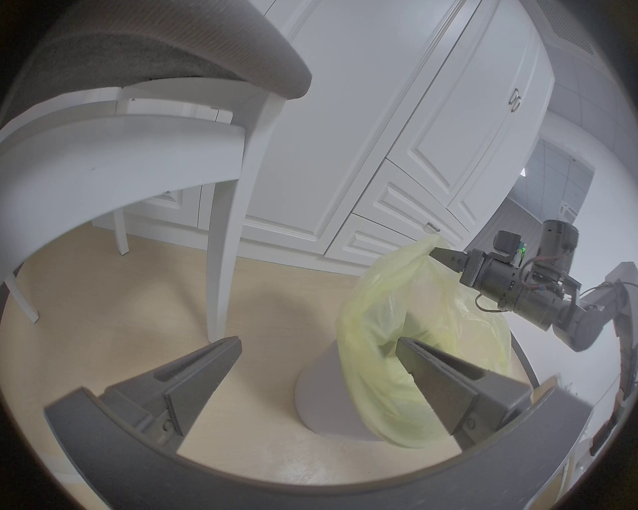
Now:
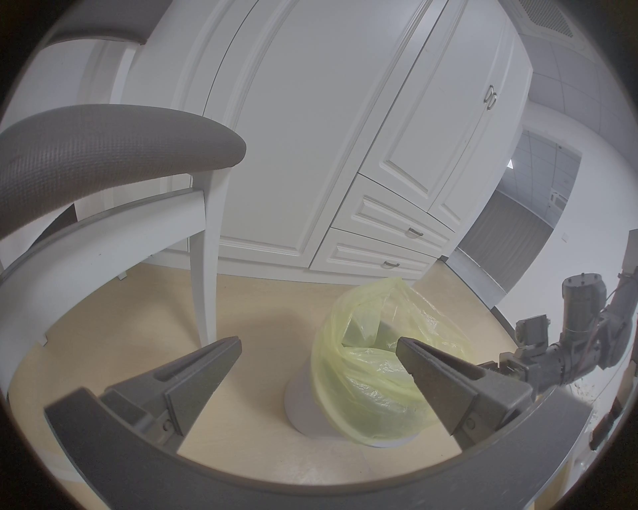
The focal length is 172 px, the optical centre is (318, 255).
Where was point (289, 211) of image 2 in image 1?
[311, 192]
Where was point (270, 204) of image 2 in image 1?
[292, 182]
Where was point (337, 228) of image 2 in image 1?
[357, 215]
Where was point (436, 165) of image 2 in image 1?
[460, 160]
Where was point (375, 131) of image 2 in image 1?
[406, 117]
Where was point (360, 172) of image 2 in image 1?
[388, 158]
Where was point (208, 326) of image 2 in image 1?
[219, 305]
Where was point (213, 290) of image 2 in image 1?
[232, 263]
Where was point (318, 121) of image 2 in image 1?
[351, 99]
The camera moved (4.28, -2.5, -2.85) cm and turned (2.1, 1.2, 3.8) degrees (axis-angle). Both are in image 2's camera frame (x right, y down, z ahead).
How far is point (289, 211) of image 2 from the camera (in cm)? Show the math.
Same point in image 1: (311, 192)
Lens distortion: small
With the camera's turn undone = (311, 192) rotated by (-2.1, -1.2, -3.8) degrees = (304, 200)
Shift in x = 304 - 289 = 15 px
Pixels from centre = 304 - 318 = -14 px
Depth = (focal length · move right - pixels from centre · move ahead) / shift = (172 · 4.28 - (-14) · (-2.85)) / 15 = (736.16 - 39.9) / 15 = 696.26 / 15 = 46.4 cm
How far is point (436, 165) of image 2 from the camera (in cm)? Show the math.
Same point in image 1: (460, 160)
Lens distortion: too large to triangulate
Estimated depth ≈ 49.8 cm
